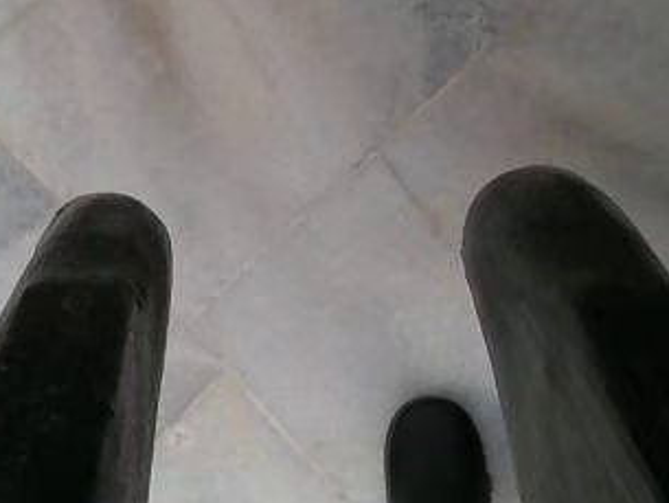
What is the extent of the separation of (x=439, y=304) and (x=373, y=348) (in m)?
0.057

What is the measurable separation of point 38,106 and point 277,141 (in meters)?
0.188

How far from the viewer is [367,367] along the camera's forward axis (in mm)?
654

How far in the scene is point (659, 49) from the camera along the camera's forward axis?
0.660 m

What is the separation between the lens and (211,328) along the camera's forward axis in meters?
0.659

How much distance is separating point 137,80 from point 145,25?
44mm

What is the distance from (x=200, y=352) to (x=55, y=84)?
234 mm

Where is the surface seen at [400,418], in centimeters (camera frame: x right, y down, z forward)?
(4.6, 11.8, 65.1)

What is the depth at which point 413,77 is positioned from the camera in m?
0.664

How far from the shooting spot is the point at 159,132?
667 mm

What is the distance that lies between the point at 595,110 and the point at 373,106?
6.28 inches

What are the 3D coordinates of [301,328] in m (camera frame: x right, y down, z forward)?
(-0.025, 0.055, 0.657)

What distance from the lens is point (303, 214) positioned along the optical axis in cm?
66.1

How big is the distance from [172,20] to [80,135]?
0.113m

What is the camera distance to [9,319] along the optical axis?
7.8cm

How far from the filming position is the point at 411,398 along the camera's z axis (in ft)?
2.147

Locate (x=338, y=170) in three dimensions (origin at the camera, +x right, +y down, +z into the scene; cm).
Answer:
(0.3, -6.0, 66.2)

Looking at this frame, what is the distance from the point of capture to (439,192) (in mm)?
659
